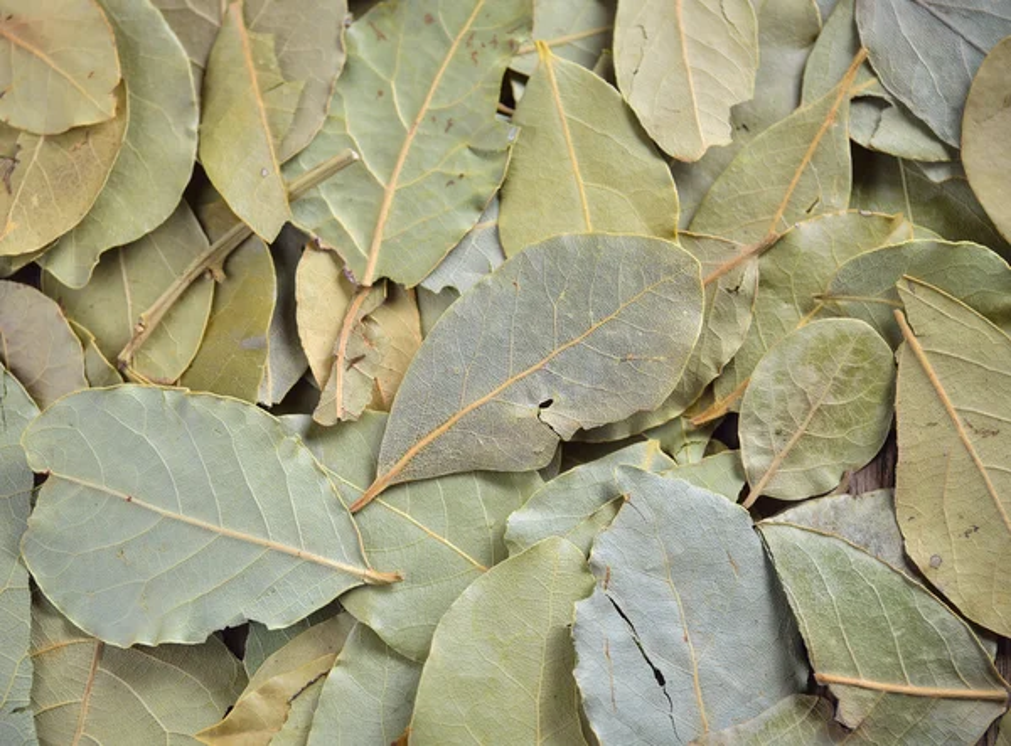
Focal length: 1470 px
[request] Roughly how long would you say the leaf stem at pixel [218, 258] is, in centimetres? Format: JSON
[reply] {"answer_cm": 5.2}
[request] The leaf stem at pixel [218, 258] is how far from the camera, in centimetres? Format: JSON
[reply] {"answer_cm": 24.4}
